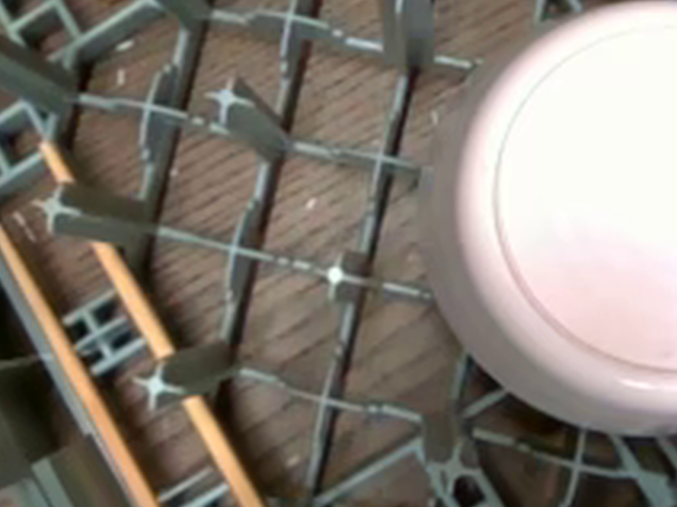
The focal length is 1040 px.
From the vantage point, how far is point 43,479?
0.959 ft

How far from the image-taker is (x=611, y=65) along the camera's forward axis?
24.7cm

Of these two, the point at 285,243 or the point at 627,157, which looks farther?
the point at 285,243

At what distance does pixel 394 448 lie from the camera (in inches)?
13.02

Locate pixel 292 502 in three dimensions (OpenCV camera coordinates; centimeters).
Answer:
(-1.5, 7.6, 33.0)

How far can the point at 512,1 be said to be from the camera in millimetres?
339

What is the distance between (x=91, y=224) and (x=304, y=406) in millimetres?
99

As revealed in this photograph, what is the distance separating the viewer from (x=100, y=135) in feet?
1.154

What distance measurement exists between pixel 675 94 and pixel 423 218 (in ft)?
0.250

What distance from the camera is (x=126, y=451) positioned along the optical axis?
12.90 inches

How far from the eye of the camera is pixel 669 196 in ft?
0.806

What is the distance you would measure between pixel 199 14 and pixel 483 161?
0.423ft

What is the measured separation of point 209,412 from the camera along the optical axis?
0.321 metres

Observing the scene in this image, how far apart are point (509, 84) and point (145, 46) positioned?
0.151m

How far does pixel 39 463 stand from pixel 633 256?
0.170 m

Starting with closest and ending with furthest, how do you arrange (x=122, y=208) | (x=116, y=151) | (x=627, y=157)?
1. (x=627, y=157)
2. (x=122, y=208)
3. (x=116, y=151)

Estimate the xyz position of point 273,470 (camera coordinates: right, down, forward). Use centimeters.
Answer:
(-2.2, 6.8, 33.8)

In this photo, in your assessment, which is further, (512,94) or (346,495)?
(346,495)

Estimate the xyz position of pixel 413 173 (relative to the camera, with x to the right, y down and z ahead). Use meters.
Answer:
(0.024, -0.026, 0.336)

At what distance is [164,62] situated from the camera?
0.352 meters

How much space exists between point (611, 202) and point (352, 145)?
0.384ft

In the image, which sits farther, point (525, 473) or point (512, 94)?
point (525, 473)

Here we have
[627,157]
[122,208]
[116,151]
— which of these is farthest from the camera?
[116,151]
